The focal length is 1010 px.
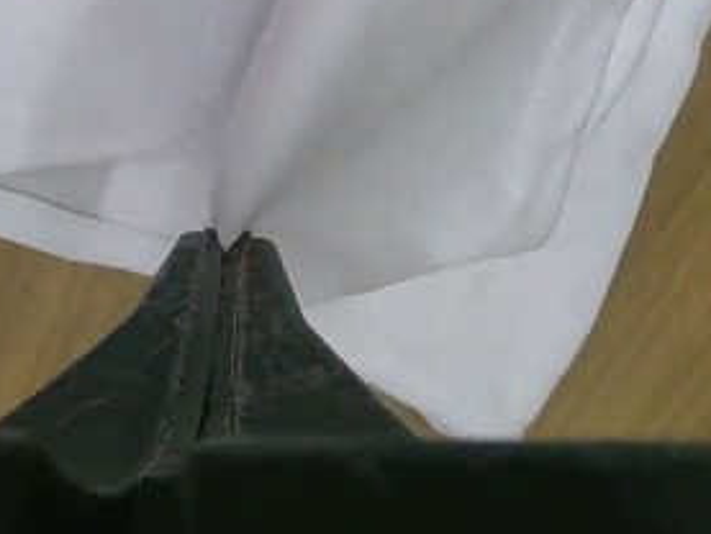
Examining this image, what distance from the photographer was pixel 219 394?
0.089 meters

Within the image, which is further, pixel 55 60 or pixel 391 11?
pixel 55 60

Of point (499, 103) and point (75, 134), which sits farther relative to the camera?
point (75, 134)

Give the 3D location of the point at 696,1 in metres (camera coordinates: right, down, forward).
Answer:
(0.073, -0.057, 0.215)

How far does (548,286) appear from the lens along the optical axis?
0.796 feet

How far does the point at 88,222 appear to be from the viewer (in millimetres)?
238

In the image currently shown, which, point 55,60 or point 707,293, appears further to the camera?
point 707,293

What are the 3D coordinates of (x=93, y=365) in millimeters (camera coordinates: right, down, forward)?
(-25, 9, 94)

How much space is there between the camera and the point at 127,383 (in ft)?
0.293

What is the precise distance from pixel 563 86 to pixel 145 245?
0.106 meters

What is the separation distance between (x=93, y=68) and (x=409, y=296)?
0.090m

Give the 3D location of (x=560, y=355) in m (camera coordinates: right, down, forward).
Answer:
(0.049, 0.021, 0.251)

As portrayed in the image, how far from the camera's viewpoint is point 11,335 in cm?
25.1

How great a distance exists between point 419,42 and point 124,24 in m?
0.080

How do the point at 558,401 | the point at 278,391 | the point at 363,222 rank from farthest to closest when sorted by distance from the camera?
the point at 558,401 > the point at 363,222 > the point at 278,391

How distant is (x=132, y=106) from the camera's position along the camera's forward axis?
22.5 centimetres

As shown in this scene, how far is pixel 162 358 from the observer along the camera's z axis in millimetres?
96

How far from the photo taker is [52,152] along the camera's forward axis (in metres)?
0.229

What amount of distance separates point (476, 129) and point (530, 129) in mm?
13

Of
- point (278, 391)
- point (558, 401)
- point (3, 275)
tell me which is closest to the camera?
point (278, 391)

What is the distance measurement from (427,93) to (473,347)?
8.8cm

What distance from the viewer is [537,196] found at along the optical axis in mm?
205
